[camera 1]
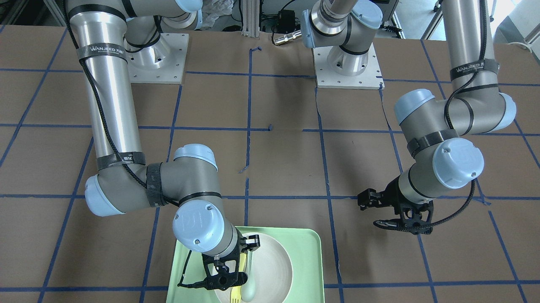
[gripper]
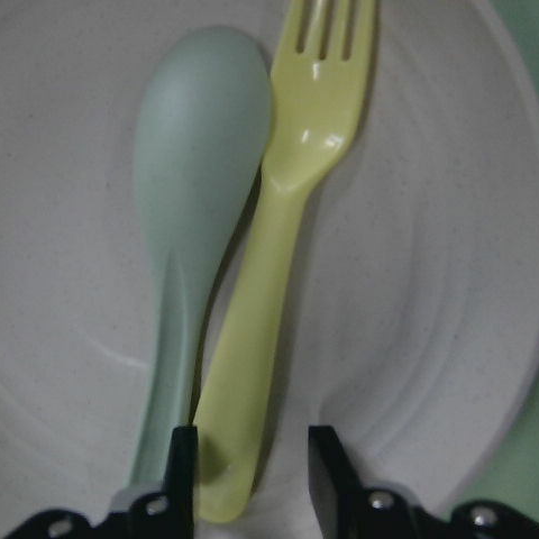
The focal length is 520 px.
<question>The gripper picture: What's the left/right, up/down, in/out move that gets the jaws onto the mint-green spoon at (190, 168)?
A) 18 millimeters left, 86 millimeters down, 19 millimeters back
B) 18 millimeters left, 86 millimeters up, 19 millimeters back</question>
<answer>B)</answer>
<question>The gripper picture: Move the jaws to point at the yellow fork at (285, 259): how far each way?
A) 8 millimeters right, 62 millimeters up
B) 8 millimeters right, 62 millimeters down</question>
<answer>A)</answer>
